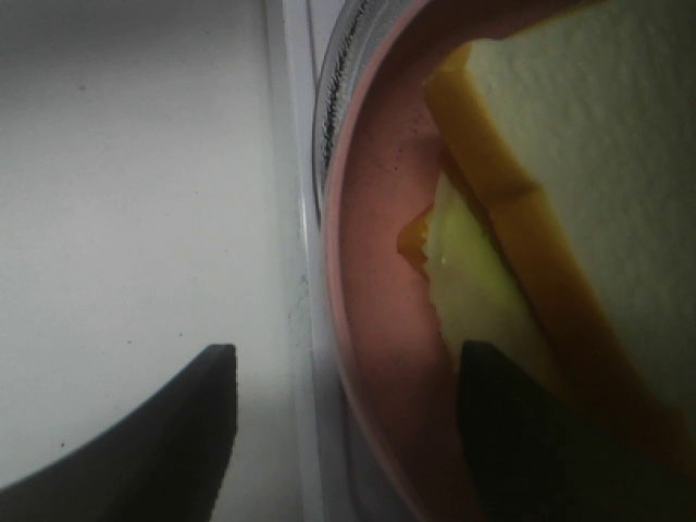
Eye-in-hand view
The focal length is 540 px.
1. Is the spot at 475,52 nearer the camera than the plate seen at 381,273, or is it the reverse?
The spot at 475,52.
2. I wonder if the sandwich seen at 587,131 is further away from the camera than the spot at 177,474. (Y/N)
Y.
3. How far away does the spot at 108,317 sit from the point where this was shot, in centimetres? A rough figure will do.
19 cm.
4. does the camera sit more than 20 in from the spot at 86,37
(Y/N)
N.
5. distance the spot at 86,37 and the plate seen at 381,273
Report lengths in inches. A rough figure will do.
6 in.
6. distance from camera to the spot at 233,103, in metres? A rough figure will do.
0.21 m.
